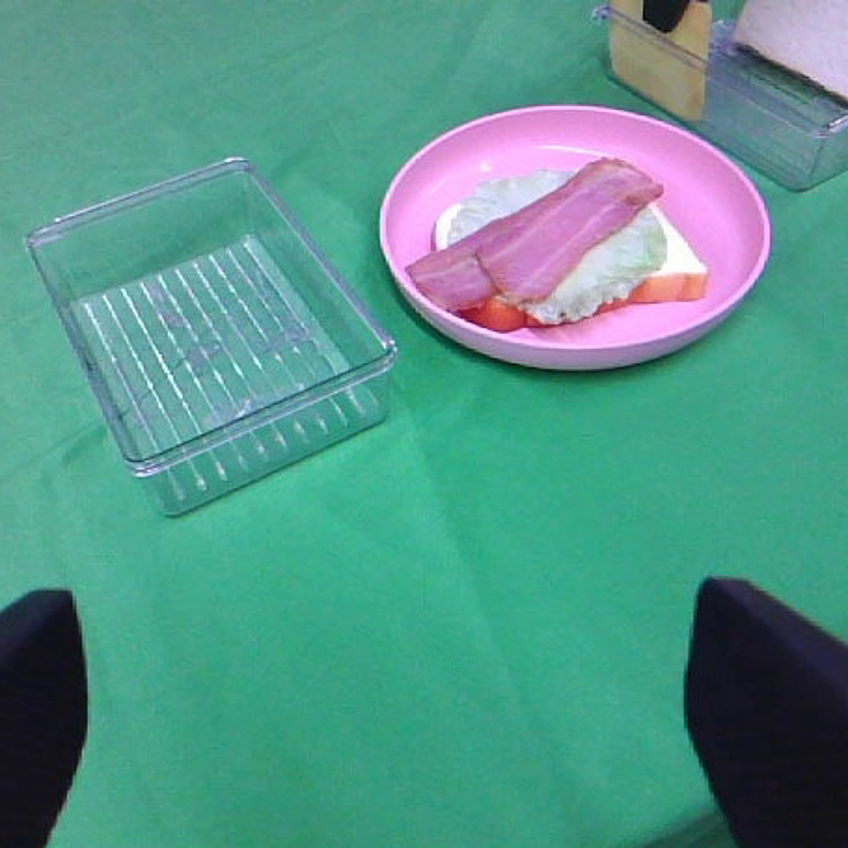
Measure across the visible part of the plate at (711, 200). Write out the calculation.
Real size ≈ 20.8 cm
Opposite edges: (381, 237), (770, 237)
Size in pixels = 770 - 381 = 389 px
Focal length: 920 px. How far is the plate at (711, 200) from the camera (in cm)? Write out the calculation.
Depth = focal length * real size / size in pixels = 920 * 20.8 / 389 = 49.2 cm
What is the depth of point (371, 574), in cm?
40.8
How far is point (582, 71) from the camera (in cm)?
66.3
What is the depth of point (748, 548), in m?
0.41
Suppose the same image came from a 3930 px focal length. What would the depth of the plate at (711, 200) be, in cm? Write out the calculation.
Depth = focal length * real size / size in pixels = 3930 * 20.8 / 389 = 210.1 cm
